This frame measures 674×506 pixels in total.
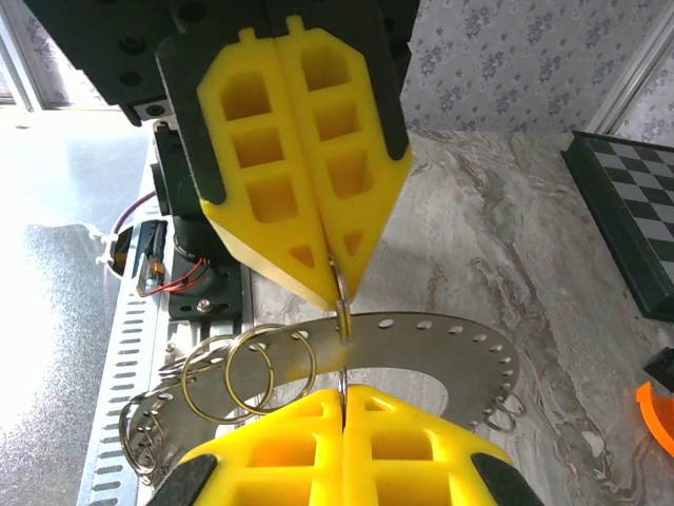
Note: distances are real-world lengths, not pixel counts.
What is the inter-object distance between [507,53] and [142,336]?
704 mm

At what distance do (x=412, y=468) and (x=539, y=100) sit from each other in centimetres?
87.3

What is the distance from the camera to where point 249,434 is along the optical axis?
7.1 centimetres

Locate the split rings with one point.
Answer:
(240, 371)

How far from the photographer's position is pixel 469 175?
632mm

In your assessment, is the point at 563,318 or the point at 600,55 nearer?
the point at 563,318

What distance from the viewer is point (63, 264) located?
1.387 feet

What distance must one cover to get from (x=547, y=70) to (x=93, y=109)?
767mm

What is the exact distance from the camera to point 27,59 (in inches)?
21.98

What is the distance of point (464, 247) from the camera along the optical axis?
519 mm

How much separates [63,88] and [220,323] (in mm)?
470

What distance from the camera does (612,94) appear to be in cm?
79.6

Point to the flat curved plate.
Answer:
[432,338]

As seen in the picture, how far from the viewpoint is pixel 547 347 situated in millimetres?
430

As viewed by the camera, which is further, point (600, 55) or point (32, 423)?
point (600, 55)

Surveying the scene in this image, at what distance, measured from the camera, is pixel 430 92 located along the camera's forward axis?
28.46 inches

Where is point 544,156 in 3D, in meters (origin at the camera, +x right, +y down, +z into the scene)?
(0.355, -0.167, 0.703)

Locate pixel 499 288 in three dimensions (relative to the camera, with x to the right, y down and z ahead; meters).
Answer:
(0.188, 0.041, 0.479)

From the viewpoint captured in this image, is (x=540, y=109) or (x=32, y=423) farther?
(x=540, y=109)
